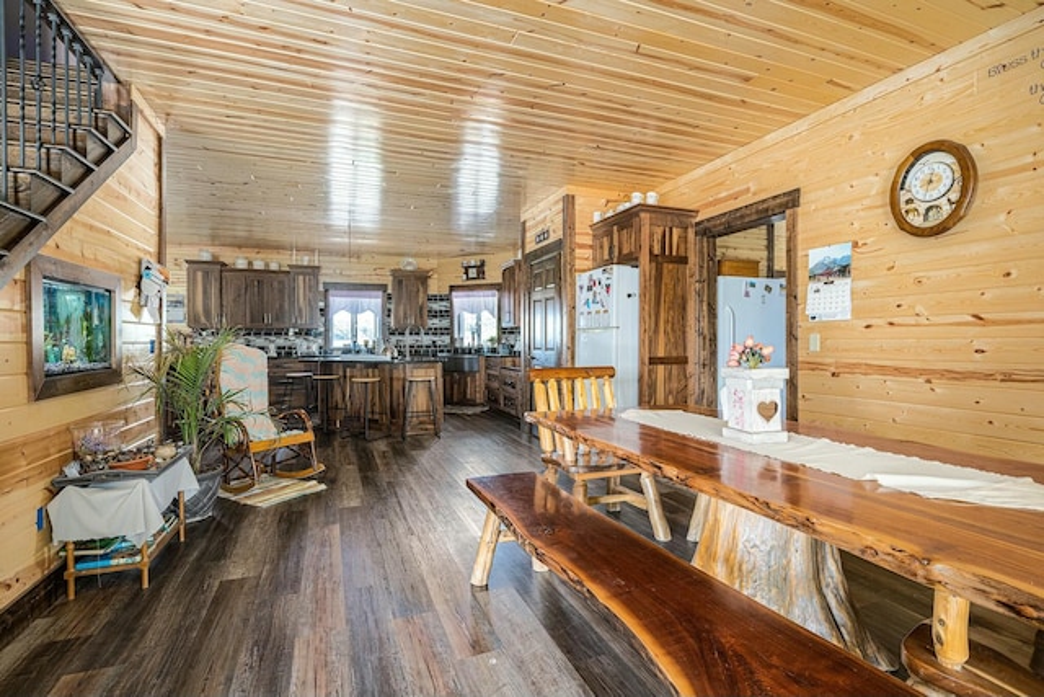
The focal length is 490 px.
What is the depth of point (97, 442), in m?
2.527
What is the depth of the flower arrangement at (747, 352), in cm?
194.2
